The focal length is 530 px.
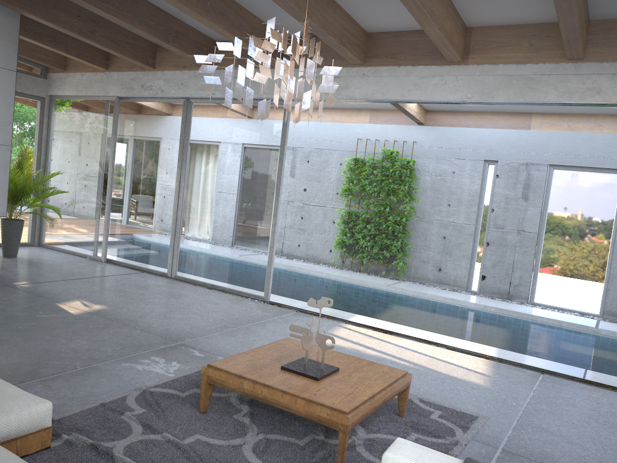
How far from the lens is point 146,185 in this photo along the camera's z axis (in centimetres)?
850

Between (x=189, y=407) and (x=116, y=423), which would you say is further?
(x=189, y=407)

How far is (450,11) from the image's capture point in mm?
5214

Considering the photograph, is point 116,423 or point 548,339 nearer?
point 116,423

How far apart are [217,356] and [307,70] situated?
2.97m

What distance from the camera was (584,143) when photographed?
901 cm

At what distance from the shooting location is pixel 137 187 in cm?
861

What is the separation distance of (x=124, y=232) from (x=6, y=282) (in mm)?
2278

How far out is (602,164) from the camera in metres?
8.87

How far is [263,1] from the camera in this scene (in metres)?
5.91

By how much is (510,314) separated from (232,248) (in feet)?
15.2

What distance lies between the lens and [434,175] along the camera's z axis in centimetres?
1032

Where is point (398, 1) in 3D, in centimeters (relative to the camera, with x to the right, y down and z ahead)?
(91, -232, 539)

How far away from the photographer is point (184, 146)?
8.07m

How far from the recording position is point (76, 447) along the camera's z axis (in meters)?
2.99

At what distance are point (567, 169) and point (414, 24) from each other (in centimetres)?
478

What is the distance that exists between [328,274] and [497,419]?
642 cm

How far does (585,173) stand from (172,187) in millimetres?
6854

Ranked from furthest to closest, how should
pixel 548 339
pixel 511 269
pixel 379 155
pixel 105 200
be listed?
pixel 379 155
pixel 511 269
pixel 105 200
pixel 548 339

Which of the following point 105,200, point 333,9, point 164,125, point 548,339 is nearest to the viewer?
point 333,9

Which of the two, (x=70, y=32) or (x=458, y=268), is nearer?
(x=70, y=32)

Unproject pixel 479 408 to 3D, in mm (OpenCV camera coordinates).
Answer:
(1379, 1423, 4299)

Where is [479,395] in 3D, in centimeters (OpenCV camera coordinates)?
(148, 141, 461)
